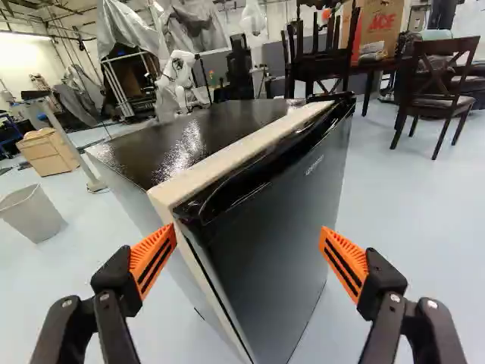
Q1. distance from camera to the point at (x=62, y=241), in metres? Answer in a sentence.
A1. The estimated depth of the point at (x=62, y=241) from the camera is 1.3 m.

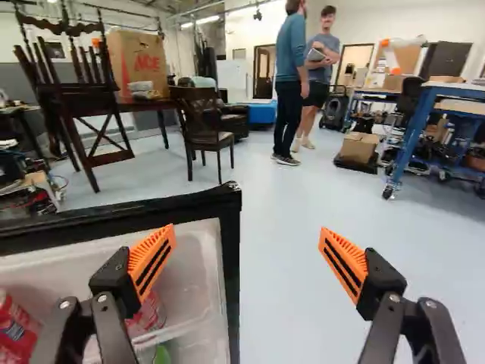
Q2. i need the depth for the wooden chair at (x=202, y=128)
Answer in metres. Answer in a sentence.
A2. The depth of the wooden chair at (x=202, y=128) is 1.7 m.

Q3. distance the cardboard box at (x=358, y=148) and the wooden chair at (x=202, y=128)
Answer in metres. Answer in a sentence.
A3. distance from the cardboard box at (x=358, y=148) to the wooden chair at (x=202, y=128) is roughly 2.2 m

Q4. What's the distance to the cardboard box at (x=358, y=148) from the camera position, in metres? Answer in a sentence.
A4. The cardboard box at (x=358, y=148) sits 2.6 m from the camera.

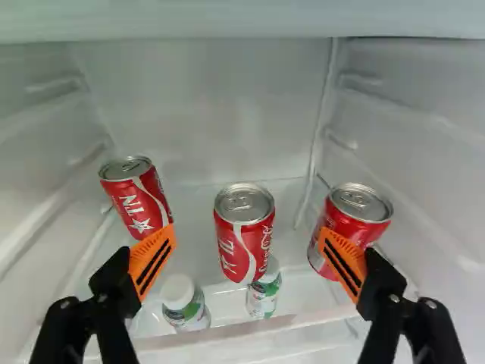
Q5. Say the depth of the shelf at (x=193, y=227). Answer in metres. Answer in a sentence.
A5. In camera coordinates, the shelf at (x=193, y=227) has a depth of 0.4 m.

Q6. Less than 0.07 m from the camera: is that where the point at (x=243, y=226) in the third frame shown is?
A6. Nope.

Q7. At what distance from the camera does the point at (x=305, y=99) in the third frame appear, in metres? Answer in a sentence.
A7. From the look of it, the point at (x=305, y=99) in the third frame is 0.3 m from the camera.

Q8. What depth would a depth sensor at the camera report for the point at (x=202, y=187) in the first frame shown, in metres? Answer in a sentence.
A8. The photo places the point at (x=202, y=187) in the first frame shown at a depth of 0.2 m.

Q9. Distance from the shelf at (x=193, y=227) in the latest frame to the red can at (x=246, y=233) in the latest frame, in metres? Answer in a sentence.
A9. The red can at (x=246, y=233) in the latest frame and the shelf at (x=193, y=227) in the latest frame are 0.3 m apart.

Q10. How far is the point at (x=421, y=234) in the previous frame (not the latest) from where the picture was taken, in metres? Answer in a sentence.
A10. The distance between the lens and the point at (x=421, y=234) in the previous frame (not the latest) is 1.4 m.

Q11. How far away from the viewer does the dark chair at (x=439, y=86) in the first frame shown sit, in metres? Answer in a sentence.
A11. In camera coordinates, the dark chair at (x=439, y=86) in the first frame shown has a depth of 1.4 m.

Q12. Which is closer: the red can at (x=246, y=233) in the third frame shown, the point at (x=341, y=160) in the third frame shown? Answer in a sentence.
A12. Between the red can at (x=246, y=233) in the third frame shown and the point at (x=341, y=160) in the third frame shown, the one more in the foreground is the red can at (x=246, y=233) in the third frame shown.

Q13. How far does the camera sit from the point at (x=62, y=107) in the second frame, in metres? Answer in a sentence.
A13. The distance between the lens and the point at (x=62, y=107) in the second frame is 1.3 m.

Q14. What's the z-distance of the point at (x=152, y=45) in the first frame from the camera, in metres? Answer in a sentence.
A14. In camera coordinates, the point at (x=152, y=45) in the first frame has a depth of 3.9 m.

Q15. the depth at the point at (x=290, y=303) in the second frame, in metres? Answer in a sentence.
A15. The camera sees the point at (x=290, y=303) in the second frame at a depth of 0.9 m.

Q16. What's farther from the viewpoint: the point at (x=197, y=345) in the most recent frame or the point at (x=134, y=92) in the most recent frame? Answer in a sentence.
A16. Of the point at (x=197, y=345) in the most recent frame and the point at (x=134, y=92) in the most recent frame, the one sitting further away is the point at (x=134, y=92) in the most recent frame.

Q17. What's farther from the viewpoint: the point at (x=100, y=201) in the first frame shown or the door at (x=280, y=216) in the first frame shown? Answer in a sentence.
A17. Depth comparison of the point at (x=100, y=201) in the first frame shown and the door at (x=280, y=216) in the first frame shown: the farther is the point at (x=100, y=201) in the first frame shown.

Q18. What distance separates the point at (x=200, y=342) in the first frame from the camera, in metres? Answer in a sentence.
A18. Relative to the camera, the point at (x=200, y=342) in the first frame sits at a depth of 0.7 m.

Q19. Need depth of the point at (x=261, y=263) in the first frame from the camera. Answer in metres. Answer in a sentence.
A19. Looking through the camera, the point at (x=261, y=263) in the first frame is about 0.3 m away.

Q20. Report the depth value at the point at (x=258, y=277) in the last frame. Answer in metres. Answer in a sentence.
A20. Relative to the camera, the point at (x=258, y=277) in the last frame sits at a depth of 0.2 m.

